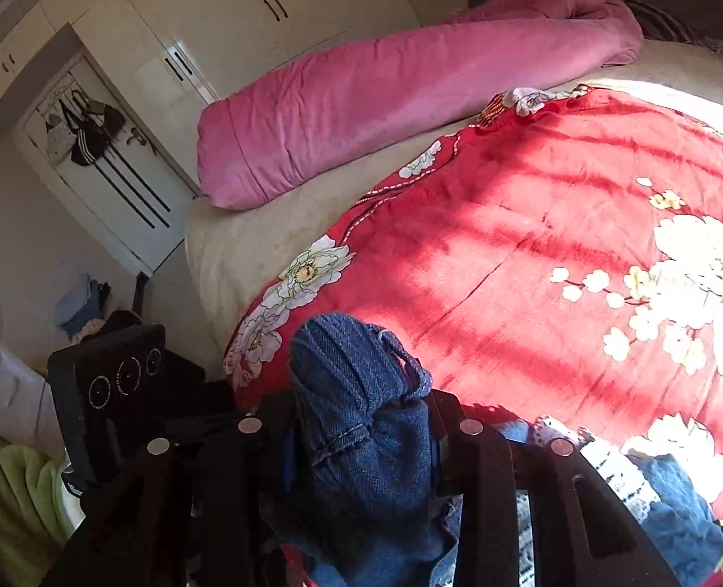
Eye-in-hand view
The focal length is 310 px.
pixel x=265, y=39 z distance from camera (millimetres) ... 1536
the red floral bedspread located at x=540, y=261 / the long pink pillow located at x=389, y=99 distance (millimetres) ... 398
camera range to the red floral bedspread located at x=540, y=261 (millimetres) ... 233
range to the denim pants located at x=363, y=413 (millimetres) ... 93
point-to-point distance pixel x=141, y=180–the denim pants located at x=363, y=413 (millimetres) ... 2858
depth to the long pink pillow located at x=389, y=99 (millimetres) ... 462
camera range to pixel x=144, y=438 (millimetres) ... 140
